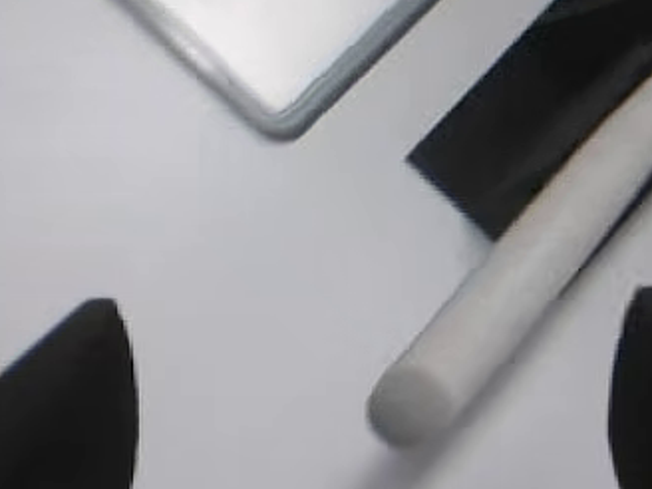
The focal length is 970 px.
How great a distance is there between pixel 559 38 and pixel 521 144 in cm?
4.3

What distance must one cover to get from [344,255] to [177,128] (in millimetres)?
78

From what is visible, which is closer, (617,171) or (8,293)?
(617,171)

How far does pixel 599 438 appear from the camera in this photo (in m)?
0.368

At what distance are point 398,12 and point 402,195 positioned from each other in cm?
7.1

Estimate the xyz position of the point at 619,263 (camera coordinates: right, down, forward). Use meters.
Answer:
(0.114, 0.007, 0.374)

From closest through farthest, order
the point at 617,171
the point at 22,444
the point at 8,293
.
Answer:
the point at 22,444, the point at 617,171, the point at 8,293

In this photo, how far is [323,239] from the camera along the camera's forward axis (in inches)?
14.39

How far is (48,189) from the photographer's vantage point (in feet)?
1.177

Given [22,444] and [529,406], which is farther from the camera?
[529,406]

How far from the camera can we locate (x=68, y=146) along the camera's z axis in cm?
36.0

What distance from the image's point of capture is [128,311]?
358 mm

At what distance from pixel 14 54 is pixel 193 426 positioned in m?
0.149

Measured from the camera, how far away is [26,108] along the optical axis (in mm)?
360

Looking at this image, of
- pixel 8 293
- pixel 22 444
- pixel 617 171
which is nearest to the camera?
pixel 22 444

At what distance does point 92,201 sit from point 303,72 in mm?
90

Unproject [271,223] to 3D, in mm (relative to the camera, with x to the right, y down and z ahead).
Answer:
(-20, -8, 364)

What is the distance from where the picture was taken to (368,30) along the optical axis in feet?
1.205

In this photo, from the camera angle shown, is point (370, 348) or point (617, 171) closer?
point (617, 171)

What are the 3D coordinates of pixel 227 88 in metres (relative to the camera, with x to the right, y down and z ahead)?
(-0.036, -0.058, 0.361)

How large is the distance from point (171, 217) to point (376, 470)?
0.118 m

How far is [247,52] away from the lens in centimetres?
36.3

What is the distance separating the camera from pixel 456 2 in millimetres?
378
